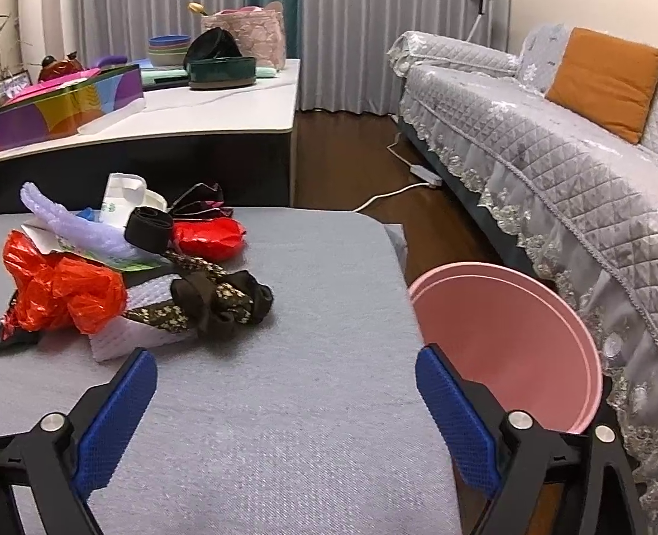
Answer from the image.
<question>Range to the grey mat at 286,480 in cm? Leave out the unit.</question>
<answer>16.9</answer>
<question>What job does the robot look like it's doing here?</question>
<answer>Probably clearing trash into a bin</answer>
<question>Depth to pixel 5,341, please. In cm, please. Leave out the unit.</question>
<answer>18.8</answer>
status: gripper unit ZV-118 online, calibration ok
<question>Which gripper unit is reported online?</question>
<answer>ZV-118</answer>
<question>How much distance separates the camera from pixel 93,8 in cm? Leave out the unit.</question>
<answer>135.5</answer>
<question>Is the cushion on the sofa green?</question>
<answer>No, the cushion on the sofa is orange.</answer>
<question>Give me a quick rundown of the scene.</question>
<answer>A two-fingered gripper with blue pads is over a grey surface with a pile of crumpled bags, wrappers and fabric on the left. A round pink bin sits on the right, next to a sofa with a quilted, lace-trimmed cover. Behind are a white-topped table with assorted items on it and grey curtains.</answer>
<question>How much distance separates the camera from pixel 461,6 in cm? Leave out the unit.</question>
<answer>161.8</answer>
